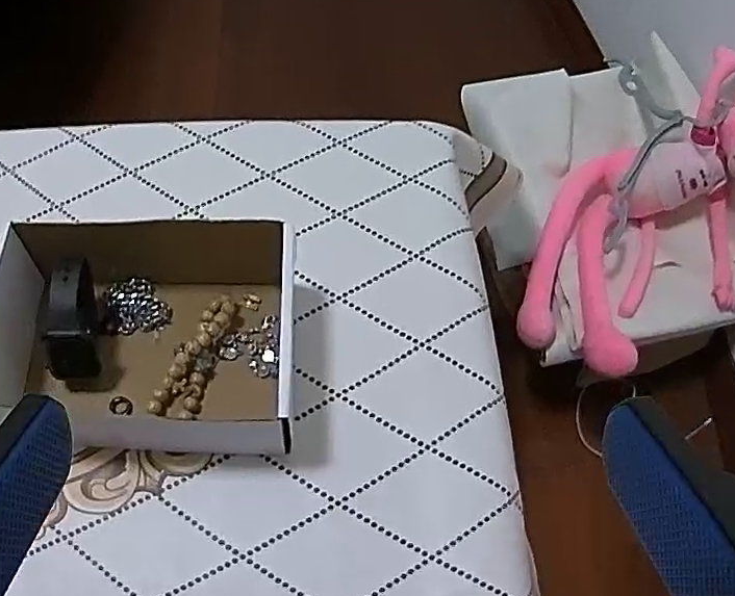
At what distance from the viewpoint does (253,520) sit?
0.352m

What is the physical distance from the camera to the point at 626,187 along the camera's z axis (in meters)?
0.750

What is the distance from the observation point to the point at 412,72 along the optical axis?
1.170m

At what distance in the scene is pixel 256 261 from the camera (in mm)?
398

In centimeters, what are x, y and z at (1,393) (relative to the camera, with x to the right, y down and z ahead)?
(-21.3, 6.2, 33.3)

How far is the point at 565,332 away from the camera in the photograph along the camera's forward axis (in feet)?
2.311

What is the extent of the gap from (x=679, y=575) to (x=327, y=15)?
1313 mm

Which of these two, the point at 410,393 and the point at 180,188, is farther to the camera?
the point at 180,188

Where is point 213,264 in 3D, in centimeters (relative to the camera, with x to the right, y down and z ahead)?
(-9.7, -2.0, 40.0)

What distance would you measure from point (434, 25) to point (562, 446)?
87.9 cm

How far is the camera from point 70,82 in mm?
1093

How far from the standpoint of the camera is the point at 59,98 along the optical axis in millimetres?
1073

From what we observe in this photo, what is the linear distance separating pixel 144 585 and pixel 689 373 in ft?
2.727

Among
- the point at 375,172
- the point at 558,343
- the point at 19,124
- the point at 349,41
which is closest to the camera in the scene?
the point at 375,172

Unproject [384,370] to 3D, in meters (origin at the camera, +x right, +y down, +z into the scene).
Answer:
(0.011, 0.046, 0.404)

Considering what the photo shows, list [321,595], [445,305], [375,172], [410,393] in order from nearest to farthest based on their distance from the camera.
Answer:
1. [321,595]
2. [410,393]
3. [445,305]
4. [375,172]

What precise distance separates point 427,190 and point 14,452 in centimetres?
41.3

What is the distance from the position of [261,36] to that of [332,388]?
3.262ft

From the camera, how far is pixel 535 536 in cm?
78.9

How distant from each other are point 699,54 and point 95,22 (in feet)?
3.810

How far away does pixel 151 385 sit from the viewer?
38.2 cm

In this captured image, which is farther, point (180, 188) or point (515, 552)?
point (180, 188)

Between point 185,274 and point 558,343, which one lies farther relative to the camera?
point 558,343
